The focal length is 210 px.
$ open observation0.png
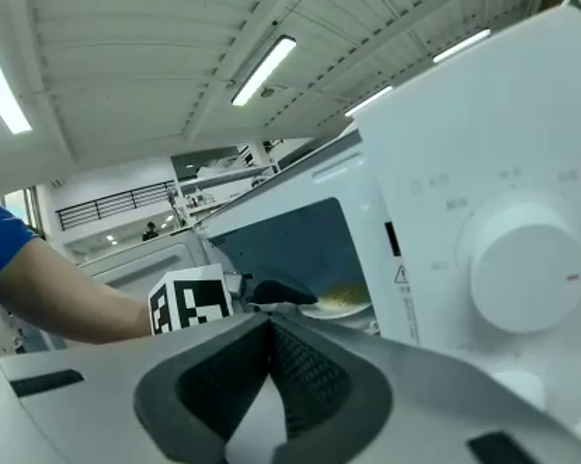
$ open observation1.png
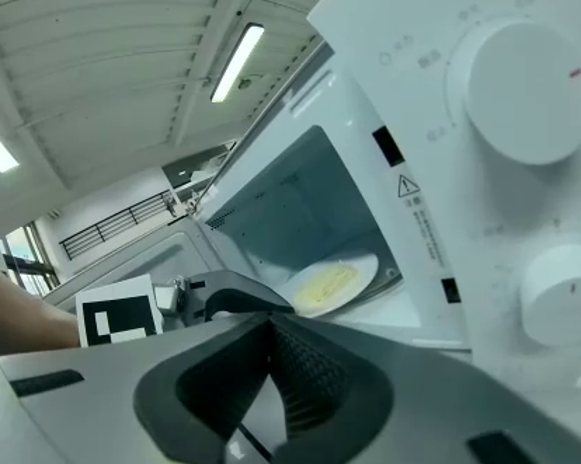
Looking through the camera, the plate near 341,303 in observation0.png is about 31cm away.
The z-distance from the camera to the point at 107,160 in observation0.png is 240cm.
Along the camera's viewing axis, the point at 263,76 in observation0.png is 202cm out.
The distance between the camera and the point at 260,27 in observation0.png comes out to 147cm.
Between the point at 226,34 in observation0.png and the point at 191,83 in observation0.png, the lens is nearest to the point at 226,34 in observation0.png.
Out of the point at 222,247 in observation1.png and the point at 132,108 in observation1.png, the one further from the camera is the point at 132,108 in observation1.png.
